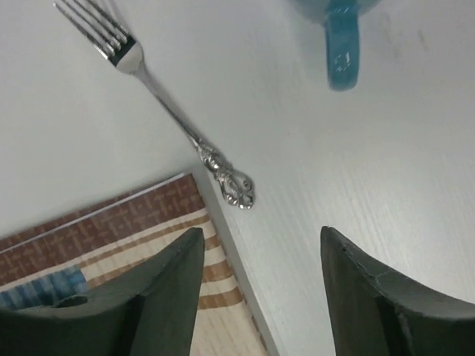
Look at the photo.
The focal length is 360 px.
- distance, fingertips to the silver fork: 224 mm
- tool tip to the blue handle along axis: 97 mm
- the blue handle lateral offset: Right by 40 mm
